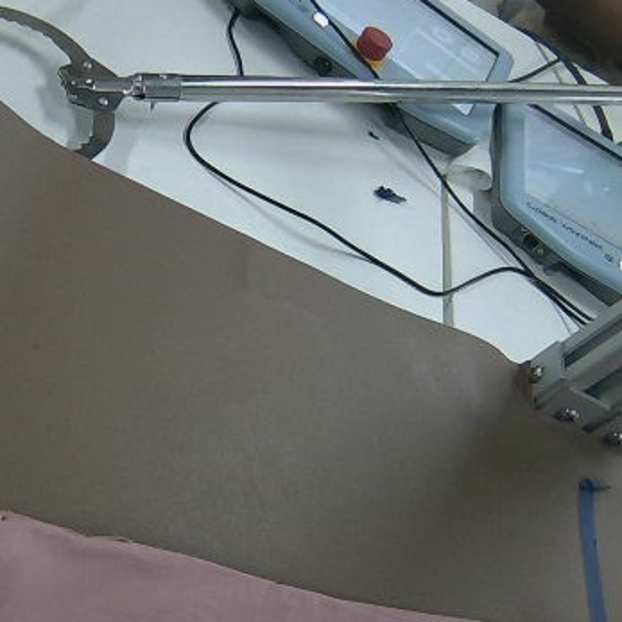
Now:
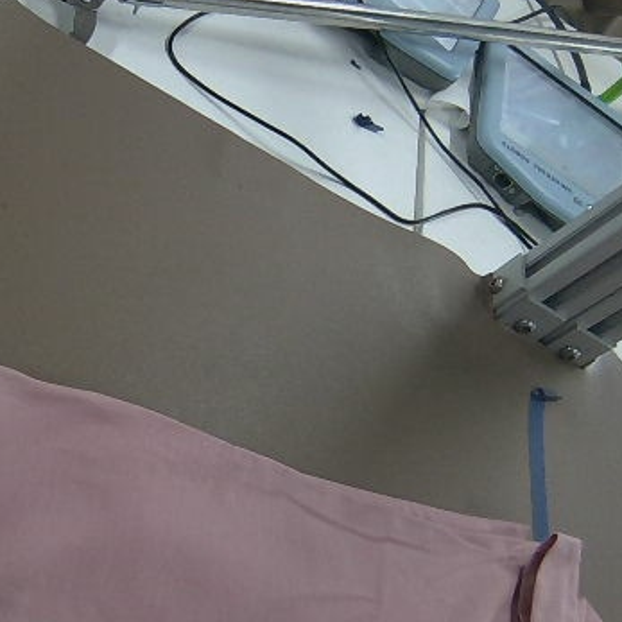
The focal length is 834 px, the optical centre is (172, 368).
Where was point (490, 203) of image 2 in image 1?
[519, 265]
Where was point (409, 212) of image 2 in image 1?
[438, 283]
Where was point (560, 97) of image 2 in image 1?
[582, 149]
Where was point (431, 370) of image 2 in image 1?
[474, 472]
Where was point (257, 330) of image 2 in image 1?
[294, 450]
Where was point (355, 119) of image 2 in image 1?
[377, 192]
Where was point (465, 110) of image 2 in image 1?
[486, 172]
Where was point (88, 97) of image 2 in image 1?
[112, 222]
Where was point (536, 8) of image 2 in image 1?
[551, 58]
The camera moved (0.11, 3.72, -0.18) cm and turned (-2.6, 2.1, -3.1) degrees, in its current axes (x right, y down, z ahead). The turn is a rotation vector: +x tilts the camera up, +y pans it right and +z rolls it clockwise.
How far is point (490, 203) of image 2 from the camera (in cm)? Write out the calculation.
In image 1: (519, 265)
Lens distortion: small
Without the rotation = (519, 265) rotated by (2.6, -2.1, 3.1) degrees = (492, 246)
Shift in y = 246 - 203 = 43 px
Pixels from centre = 246 - 368 = -122 px
Depth = (focal length × move down - pixels from centre × move ahead) / shift = (834 × 3.72 - (-122) × (-0.18)) / 43 = (3102.48 - 21.96) / 43 = 3080.52 / 43 = 71.6 cm
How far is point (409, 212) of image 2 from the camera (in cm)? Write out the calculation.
In image 1: (438, 283)
Lens distortion: small
Without the rotation = (438, 283) rotated by (2.6, -2.1, 3.1) degrees = (411, 259)
Shift in y = 259 - 212 = 47 px
Pixels from centre = 259 - 368 = -109 px
Depth = (focal length × move down - pixels from centre × move ahead) / shift = (834 × 3.72 - (-109) × (-0.18)) / 47 = (3102.48 - 19.62) / 47 = 3082.86 / 47 = 65.6 cm
